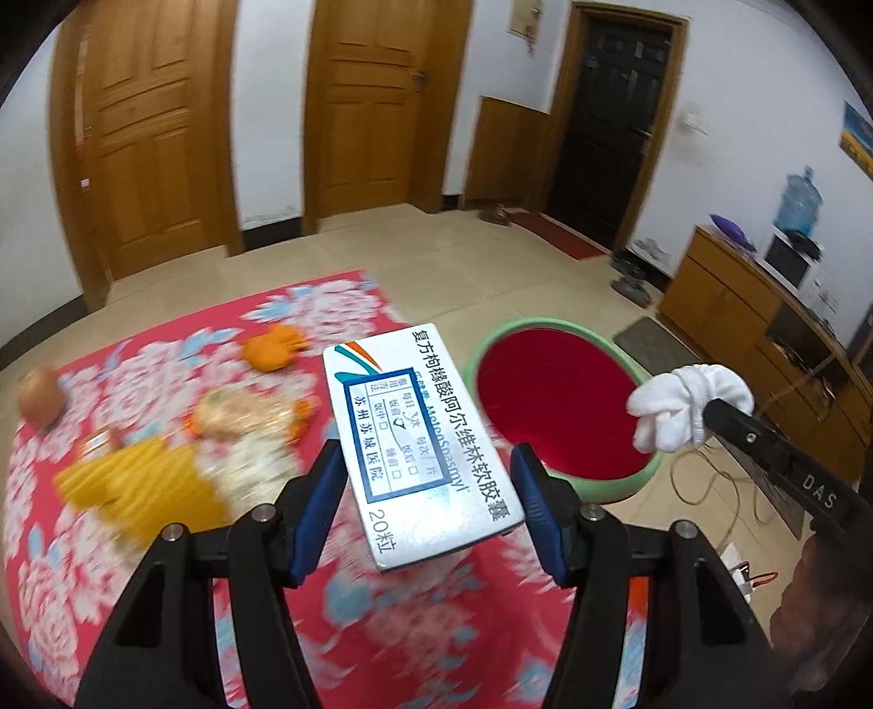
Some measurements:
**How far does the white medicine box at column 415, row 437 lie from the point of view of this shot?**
0.109 m

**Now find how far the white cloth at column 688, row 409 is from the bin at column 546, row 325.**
0.274 m

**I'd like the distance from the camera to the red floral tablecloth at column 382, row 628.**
0.154 m

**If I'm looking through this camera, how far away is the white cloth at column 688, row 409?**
0.151 m

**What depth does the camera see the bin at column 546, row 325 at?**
0.415 m

